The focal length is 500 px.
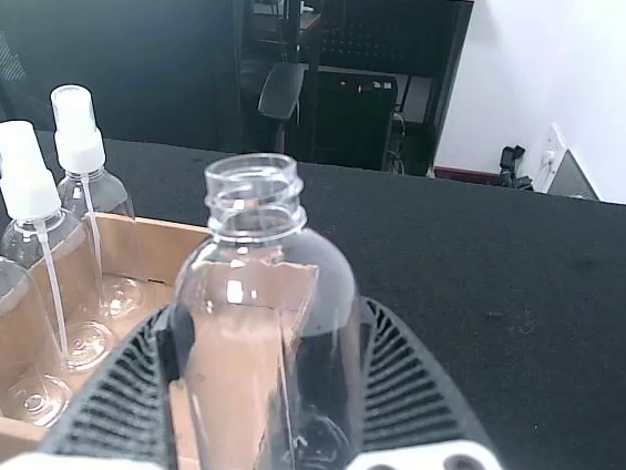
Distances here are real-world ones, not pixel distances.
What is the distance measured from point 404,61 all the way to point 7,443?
1675 mm

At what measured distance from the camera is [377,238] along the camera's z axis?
0.401m

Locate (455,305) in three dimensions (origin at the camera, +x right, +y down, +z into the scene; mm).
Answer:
(96, 48, 346)

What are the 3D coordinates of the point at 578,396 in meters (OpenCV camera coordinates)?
(0.149, 0.091, 0.292)

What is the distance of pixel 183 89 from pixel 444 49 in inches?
45.57

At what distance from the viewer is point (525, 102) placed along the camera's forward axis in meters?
1.576

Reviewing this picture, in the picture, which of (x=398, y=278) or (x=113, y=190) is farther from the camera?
(x=398, y=278)

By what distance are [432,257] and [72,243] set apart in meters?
0.252

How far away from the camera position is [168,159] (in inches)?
19.31

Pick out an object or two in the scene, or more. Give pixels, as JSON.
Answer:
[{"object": "clear open-necked bottle", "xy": [267, 333]}]

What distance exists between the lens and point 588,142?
47.10 inches

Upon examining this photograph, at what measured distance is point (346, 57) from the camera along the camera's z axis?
1.660 m

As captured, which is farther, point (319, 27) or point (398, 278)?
point (319, 27)

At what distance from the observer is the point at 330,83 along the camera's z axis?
1586mm

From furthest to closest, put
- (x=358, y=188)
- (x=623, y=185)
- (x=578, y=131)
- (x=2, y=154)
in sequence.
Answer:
(x=578, y=131) > (x=623, y=185) > (x=358, y=188) > (x=2, y=154)

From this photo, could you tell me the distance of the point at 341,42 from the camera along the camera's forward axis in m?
1.623

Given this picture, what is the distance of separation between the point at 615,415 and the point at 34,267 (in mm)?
311

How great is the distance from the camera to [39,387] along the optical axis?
0.850 ft
